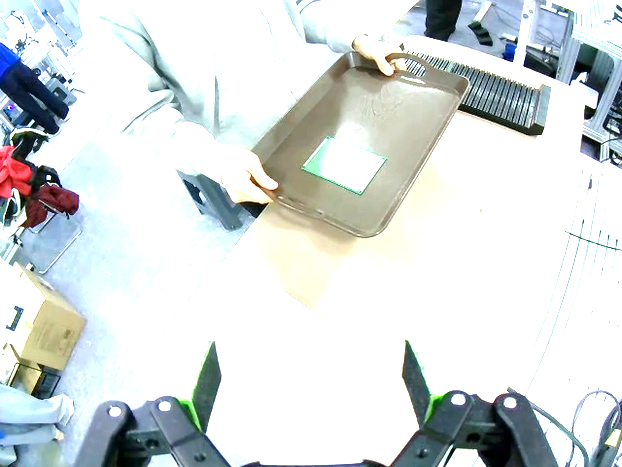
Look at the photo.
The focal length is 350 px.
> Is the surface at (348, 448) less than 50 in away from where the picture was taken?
yes
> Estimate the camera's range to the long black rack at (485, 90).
Close to 30.5 in.
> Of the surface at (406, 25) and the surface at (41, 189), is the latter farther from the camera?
no
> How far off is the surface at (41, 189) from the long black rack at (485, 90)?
About 94.9 in apart.
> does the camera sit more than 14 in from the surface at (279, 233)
yes
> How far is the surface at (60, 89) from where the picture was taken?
The camera is 120.9 in from the surface at (60, 89).
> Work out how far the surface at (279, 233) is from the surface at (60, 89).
It comes to 160.4 in.
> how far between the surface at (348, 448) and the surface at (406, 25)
That's roughly 117.7 in.
